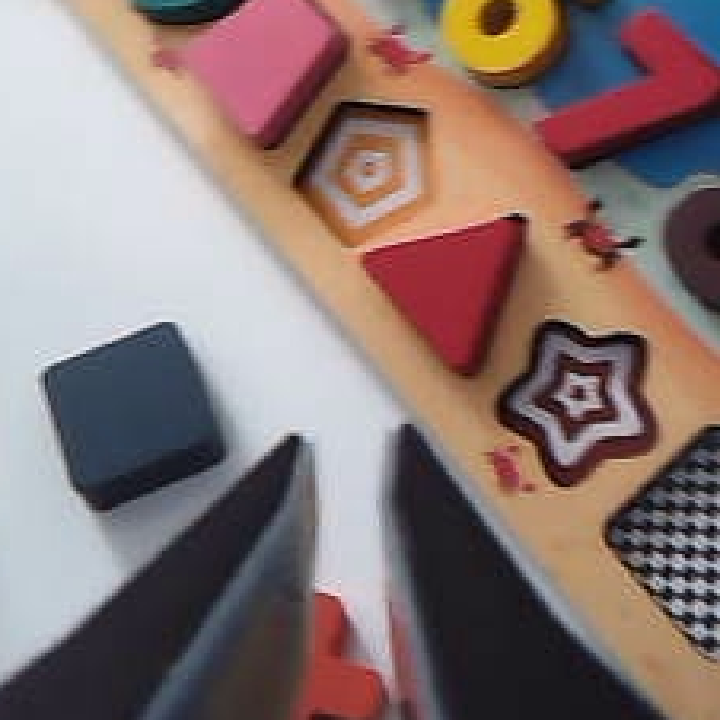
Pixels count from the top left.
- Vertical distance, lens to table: 29.3 centimeters
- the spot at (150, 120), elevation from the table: 0.0 centimeters
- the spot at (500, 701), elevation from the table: 21.4 centimeters
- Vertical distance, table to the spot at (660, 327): 1.6 centimeters
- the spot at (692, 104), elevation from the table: 3.3 centimeters
